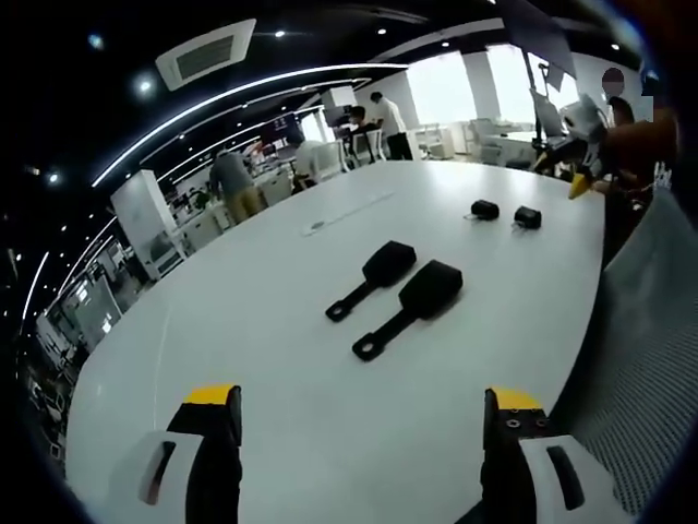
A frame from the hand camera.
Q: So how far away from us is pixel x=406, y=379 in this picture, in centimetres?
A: 21.4 centimetres.
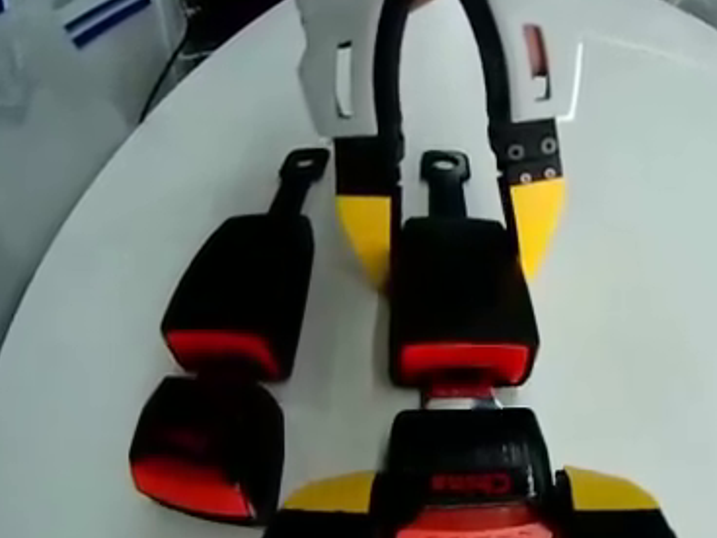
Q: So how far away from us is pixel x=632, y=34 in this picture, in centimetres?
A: 48.5 centimetres.
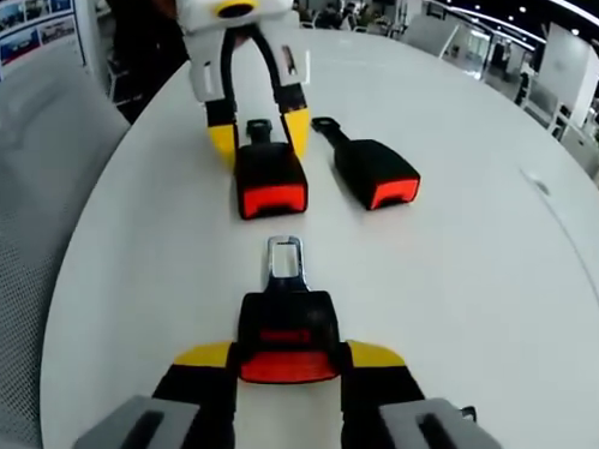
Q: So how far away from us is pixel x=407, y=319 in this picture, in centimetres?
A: 13.8 centimetres.
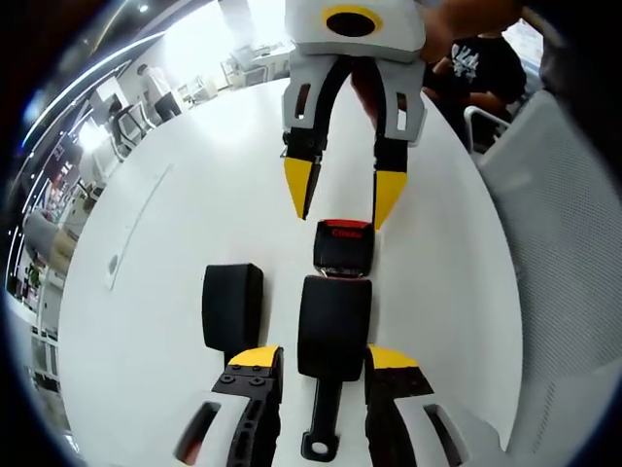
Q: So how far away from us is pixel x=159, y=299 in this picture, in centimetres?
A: 18.1 centimetres.
